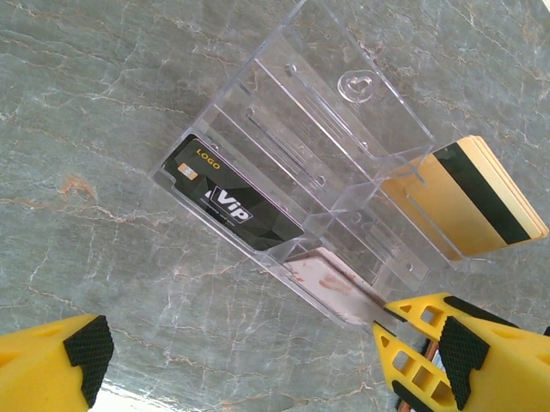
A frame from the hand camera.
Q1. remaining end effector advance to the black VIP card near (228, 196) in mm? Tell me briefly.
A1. The black VIP card near (228, 196) is 116mm ahead.

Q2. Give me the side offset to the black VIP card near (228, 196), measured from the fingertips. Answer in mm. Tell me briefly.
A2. It comes to 29mm left.

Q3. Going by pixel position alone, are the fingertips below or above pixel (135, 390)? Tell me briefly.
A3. In the camera image, the fingertips are above pixel (135, 390).

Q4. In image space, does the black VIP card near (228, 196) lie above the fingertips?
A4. Yes.

